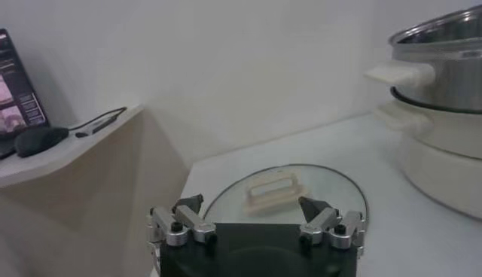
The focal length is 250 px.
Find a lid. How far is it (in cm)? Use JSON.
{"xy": [258, 200], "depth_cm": 40.7}
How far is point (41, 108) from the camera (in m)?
0.610
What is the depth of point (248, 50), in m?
0.597
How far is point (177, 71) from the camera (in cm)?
61.8
